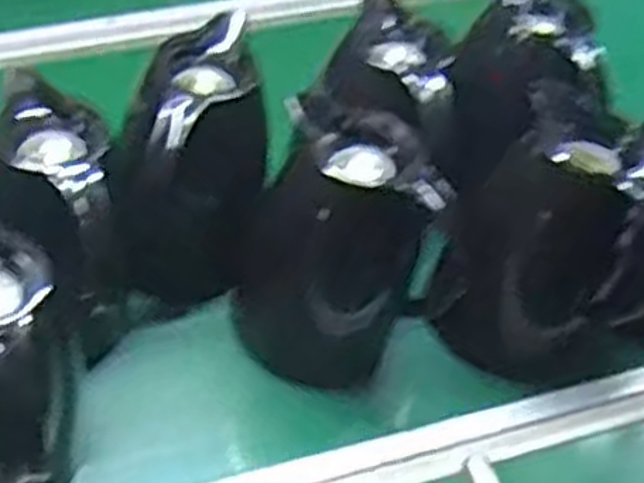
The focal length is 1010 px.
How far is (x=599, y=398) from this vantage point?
847mm

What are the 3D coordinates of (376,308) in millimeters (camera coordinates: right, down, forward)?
(37, 50, 773)

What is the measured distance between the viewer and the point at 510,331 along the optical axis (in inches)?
33.45

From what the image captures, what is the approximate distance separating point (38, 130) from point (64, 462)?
235 millimetres

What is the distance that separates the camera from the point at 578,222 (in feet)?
2.58

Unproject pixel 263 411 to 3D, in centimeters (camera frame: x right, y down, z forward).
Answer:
(-4.8, 13.8, 82.1)

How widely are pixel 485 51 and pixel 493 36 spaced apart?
2.0cm

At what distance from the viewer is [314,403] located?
831mm

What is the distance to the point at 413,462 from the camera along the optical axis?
2.546 feet

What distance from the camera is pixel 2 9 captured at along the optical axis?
115.2 centimetres

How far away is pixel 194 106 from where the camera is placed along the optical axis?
2.350 ft

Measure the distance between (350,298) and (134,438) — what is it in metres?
0.20

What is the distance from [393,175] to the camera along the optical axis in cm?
73.4

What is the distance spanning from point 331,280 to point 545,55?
0.25 metres

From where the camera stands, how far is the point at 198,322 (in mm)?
828

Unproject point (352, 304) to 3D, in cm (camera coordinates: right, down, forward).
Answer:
(2.0, 4.7, 76.5)
